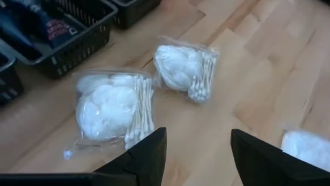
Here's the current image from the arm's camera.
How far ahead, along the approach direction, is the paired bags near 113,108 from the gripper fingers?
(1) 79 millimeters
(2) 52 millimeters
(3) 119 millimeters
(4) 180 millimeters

1

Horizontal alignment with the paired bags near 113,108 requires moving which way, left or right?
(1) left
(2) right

1

